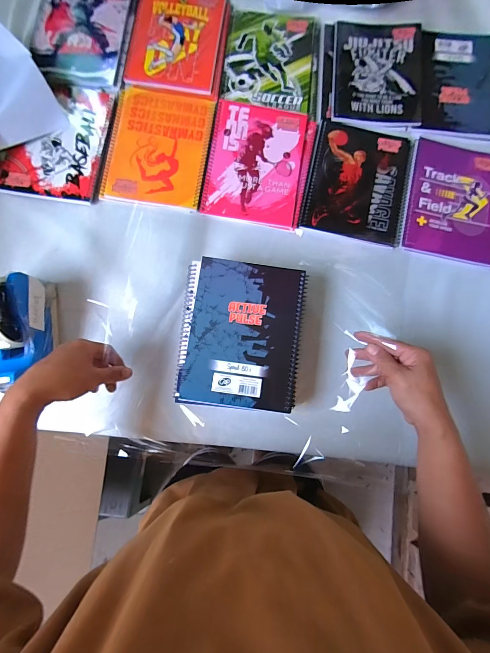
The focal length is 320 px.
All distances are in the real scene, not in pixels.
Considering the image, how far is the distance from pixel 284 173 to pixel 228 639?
55.9 cm

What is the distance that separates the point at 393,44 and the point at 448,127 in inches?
6.97

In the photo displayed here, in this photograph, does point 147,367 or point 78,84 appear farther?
point 78,84

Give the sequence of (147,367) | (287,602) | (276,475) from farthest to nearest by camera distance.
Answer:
(276,475)
(147,367)
(287,602)

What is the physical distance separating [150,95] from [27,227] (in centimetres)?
29.7

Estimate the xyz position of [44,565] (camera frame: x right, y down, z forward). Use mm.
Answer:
(-354, 423, 540)

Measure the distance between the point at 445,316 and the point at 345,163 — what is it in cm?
29.3

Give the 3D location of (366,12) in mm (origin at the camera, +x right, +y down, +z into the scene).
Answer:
(211, -546, 575)

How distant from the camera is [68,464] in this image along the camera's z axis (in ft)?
1.960

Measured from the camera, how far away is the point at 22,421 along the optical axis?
31.2 centimetres

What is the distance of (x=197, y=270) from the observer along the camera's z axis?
44.5 centimetres

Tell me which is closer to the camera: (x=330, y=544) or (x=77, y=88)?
(x=330, y=544)

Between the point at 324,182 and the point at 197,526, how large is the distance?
50.8 cm

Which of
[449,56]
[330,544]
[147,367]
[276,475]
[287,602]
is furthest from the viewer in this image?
[449,56]

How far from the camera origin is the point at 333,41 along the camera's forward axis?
0.577 m

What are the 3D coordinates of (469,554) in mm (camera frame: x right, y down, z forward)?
(212, 215, 290)

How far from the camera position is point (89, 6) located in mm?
570

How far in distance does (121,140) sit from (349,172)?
37.5cm

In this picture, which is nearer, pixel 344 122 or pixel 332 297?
pixel 332 297

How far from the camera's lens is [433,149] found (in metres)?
0.537

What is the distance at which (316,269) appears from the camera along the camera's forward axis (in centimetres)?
50.0

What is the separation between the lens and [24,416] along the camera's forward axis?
0.313m

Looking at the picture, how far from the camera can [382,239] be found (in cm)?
50.9
